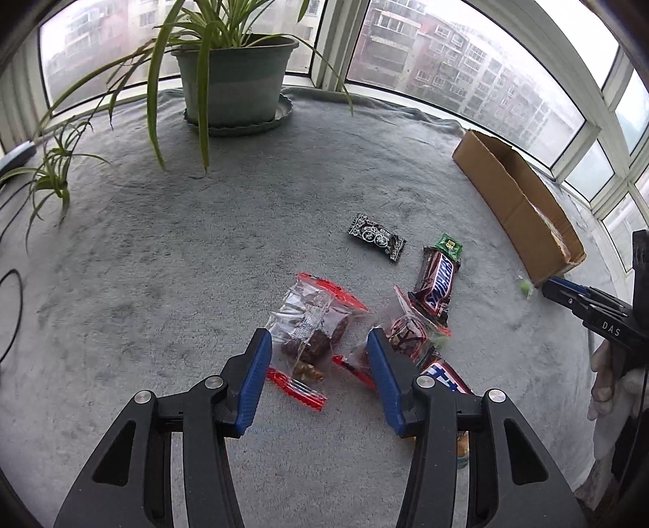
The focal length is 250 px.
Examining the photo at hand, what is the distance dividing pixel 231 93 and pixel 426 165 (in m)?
0.272

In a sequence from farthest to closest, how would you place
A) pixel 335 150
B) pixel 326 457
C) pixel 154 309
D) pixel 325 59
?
1. pixel 325 59
2. pixel 335 150
3. pixel 154 309
4. pixel 326 457

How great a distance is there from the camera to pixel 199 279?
0.548 feet

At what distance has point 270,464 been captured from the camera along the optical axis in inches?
4.56

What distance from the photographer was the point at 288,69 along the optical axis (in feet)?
1.170

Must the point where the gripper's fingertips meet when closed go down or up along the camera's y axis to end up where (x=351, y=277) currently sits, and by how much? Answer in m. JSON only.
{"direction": "up", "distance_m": 0.029}

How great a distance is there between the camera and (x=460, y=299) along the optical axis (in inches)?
8.06

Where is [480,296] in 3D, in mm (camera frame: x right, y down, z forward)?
(161, 27, 212)

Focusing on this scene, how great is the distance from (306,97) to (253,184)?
0.822 feet

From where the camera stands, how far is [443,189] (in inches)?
11.42

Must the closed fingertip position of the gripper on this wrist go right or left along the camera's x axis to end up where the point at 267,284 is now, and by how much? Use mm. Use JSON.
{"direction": "left", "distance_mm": 37}

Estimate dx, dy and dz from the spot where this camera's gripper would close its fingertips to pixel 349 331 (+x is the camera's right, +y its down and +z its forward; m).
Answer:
(0.021, 0.008, 0.040)

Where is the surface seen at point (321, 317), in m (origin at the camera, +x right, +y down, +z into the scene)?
(0.001, 0.028, 0.142)

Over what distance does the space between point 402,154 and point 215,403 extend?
351mm

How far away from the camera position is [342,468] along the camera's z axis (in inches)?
4.77

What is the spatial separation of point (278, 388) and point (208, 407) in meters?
0.086

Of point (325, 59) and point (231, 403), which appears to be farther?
point (325, 59)

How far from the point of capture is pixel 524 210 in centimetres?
23.8

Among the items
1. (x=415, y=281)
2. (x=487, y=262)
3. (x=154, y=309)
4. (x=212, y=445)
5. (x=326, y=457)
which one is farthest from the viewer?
(x=487, y=262)

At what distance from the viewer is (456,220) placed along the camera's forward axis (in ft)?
0.860

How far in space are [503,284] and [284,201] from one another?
0.255m

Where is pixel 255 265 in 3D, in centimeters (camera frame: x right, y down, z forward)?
(-4.8, -0.4, 18.2)

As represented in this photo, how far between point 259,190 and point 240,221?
0.041 metres

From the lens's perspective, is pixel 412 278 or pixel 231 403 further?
pixel 412 278

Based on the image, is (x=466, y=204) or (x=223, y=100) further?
(x=466, y=204)

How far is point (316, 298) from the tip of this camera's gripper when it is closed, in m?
0.025

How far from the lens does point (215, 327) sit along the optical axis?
0.503 ft
